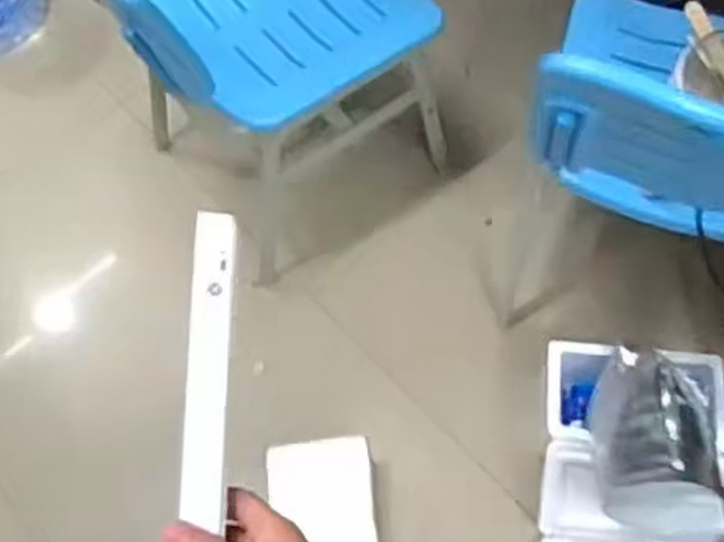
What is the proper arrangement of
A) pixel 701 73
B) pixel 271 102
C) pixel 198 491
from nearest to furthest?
pixel 198 491, pixel 701 73, pixel 271 102

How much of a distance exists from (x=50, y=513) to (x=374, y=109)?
0.924m

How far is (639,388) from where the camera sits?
1.265 m

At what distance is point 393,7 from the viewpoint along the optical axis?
1.357 metres

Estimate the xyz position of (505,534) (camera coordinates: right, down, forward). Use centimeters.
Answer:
(22.4, 41.2, 141.9)

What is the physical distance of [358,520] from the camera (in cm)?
129.6

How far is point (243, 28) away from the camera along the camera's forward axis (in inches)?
54.00

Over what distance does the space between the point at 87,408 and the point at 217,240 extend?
52.64 inches

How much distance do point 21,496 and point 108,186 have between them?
754mm

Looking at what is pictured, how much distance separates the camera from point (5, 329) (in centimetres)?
211.3

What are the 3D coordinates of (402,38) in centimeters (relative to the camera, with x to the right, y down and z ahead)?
(6.0, -34.3, 132.2)

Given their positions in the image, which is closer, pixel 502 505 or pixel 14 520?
pixel 502 505

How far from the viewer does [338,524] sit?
129.6 cm

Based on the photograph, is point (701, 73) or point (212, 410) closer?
point (212, 410)

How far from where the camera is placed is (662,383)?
1258mm

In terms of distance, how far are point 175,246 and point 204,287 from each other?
156.2 cm

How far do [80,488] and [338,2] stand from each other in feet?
3.301

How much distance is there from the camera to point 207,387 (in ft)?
1.705

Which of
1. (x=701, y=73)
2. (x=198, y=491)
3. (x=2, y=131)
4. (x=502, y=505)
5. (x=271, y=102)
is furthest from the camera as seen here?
(x=2, y=131)

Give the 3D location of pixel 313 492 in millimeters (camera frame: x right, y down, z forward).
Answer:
(-70, 320, 1308)

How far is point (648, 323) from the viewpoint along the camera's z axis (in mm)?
1563

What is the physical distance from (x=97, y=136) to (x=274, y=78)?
0.880 meters

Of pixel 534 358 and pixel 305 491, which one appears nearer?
pixel 305 491
